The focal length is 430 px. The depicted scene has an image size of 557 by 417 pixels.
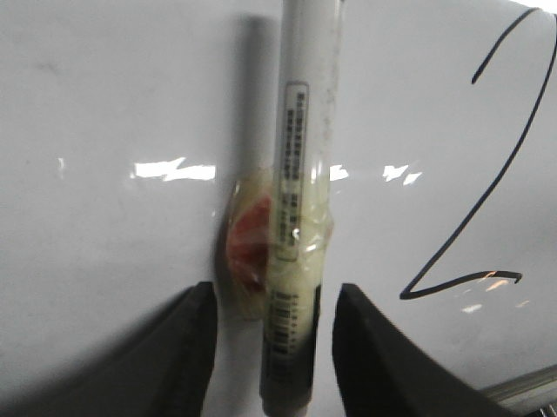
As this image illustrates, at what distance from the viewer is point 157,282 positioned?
0.391 ft

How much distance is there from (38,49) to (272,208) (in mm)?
65

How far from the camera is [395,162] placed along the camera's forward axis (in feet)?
0.515

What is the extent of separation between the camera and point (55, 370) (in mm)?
110

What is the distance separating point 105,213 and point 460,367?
16.8cm

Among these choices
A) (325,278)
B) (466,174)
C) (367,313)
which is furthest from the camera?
(466,174)

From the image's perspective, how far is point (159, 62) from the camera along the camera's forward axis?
11.1 cm

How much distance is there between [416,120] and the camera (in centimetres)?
15.9

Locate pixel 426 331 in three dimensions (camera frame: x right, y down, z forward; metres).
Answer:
(0.061, 0.058, 0.179)

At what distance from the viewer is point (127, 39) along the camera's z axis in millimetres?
107

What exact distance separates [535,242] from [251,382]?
15.4cm

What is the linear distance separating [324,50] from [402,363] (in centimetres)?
7.1

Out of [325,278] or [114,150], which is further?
[325,278]

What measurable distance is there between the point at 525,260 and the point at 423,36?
0.400ft

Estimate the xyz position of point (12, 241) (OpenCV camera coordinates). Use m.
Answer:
(-0.062, 0.012, 0.101)

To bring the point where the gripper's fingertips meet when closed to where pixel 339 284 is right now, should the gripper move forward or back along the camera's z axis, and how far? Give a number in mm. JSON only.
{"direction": "forward", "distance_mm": 36}

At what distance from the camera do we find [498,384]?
0.691 feet

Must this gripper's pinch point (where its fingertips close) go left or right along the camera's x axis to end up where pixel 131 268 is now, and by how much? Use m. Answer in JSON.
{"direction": "left", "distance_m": 0.039}

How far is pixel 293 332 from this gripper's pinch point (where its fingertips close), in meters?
0.009

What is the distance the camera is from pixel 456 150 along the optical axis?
0.172m

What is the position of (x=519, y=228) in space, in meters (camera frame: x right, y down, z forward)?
(0.111, 0.017, 0.201)

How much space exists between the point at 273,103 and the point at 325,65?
1.07 inches

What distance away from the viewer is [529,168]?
0.198 meters

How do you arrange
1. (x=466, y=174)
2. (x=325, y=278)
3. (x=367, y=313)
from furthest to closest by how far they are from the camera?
(x=466, y=174) > (x=325, y=278) > (x=367, y=313)

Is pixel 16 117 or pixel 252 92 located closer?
pixel 16 117

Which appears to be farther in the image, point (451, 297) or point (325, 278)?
point (451, 297)

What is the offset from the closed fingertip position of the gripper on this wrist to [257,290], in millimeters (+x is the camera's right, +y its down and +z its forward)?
(-6, -6, 1)
